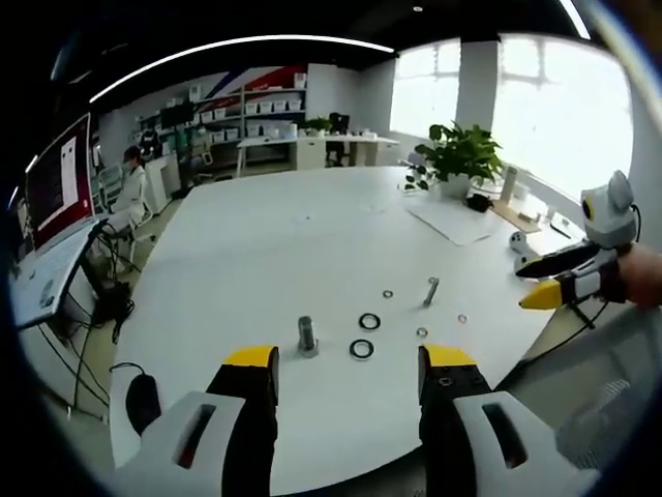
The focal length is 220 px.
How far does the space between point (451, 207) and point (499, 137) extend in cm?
238.2

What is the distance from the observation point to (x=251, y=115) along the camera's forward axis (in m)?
4.330

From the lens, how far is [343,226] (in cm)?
60.0

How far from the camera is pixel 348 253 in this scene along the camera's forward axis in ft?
1.621

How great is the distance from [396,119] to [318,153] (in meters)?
2.153

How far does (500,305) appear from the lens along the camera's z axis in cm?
36.2

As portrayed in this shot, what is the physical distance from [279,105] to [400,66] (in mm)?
3050

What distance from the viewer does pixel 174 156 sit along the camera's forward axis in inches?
110.28

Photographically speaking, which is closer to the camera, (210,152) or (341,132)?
(341,132)

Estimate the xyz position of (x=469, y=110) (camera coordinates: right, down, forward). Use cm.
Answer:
(175.8, -200.3, 225.2)

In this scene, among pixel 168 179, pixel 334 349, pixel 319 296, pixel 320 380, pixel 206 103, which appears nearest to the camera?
pixel 320 380

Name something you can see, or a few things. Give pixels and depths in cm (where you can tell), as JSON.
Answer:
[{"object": "potted plant", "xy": [455, 155], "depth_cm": 78.0}, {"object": "round white table", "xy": [269, 238], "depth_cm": 52.8}, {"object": "black mouse", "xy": [142, 396]}, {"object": "paper sheet", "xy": [455, 220], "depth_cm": 69.3}, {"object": "short threaded stud", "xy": [307, 333], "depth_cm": 26.0}, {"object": "thinner bolt", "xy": [431, 292], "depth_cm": 35.0}]

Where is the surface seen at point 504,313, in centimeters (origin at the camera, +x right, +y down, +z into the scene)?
(32.4, 12.5, 34.6)

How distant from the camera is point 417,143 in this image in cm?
348.2

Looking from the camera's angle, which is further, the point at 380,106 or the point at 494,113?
the point at 380,106

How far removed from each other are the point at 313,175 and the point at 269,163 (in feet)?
14.878

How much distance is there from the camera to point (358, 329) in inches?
12.79

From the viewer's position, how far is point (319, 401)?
8.90 inches
